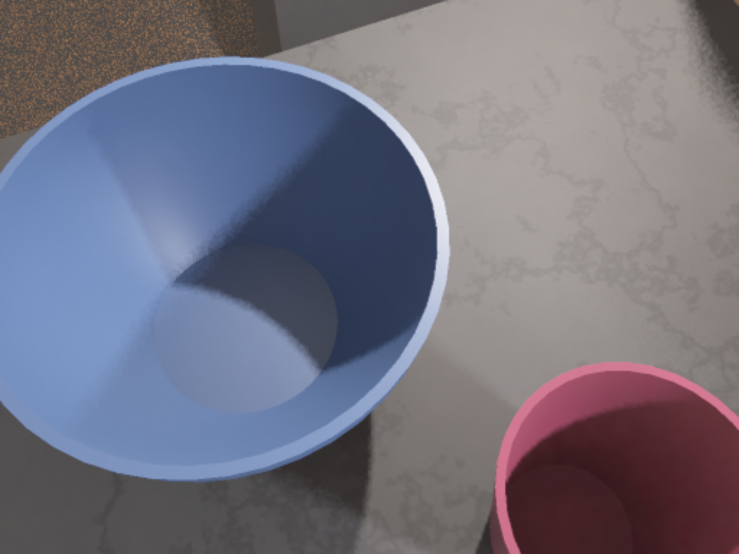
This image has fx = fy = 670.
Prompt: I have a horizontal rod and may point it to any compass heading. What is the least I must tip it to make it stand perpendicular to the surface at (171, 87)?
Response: 7°

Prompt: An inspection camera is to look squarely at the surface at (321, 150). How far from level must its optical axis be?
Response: 23°

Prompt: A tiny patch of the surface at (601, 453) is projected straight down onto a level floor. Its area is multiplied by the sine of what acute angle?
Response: 9°

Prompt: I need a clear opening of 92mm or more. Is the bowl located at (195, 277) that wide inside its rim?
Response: yep

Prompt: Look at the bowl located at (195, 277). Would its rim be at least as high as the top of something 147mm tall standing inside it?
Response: nope

